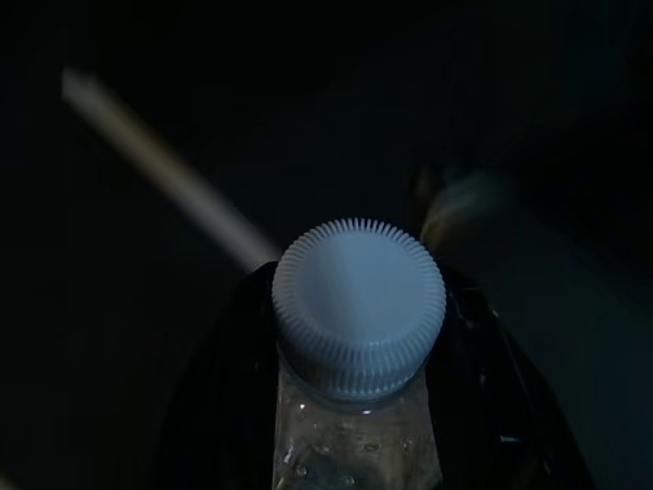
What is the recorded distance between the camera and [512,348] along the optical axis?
0.258ft

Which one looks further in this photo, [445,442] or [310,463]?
[310,463]

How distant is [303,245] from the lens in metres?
0.09

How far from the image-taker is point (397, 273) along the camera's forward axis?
82mm

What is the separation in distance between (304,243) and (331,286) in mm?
10

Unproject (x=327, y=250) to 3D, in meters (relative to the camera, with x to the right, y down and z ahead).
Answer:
(0.000, 0.001, 0.084)

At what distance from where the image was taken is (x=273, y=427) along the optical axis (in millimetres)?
75

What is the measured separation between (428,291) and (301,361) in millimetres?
22

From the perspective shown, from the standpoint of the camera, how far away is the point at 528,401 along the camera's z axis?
0.07m

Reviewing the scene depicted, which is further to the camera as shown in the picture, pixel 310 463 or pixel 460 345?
pixel 310 463

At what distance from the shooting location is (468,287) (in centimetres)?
8.7

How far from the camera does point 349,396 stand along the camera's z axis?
0.08m

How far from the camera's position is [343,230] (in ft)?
0.28

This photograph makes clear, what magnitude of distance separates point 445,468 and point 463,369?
17mm

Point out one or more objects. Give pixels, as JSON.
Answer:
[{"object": "clear bottle", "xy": [356, 447]}]

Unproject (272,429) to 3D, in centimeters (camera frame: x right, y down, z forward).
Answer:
(-0.8, 2.6, 7.4)
